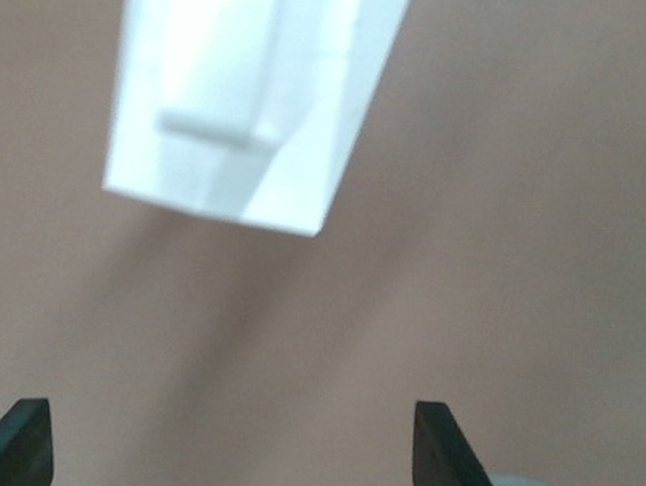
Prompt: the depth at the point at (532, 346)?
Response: approx. 66.0 centimetres

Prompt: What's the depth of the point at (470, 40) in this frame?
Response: approx. 71.1 centimetres

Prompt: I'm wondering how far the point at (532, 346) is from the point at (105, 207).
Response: approx. 46.0 centimetres

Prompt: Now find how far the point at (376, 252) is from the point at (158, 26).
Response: approx. 42.2 centimetres

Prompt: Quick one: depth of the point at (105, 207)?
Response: approx. 61.4 centimetres

